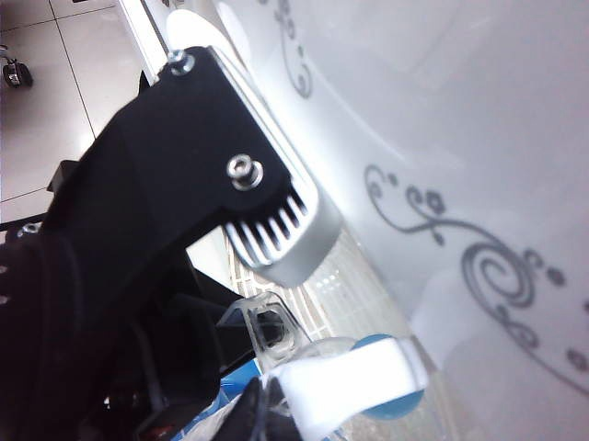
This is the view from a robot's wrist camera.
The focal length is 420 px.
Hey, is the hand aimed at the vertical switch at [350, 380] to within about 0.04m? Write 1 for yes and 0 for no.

1

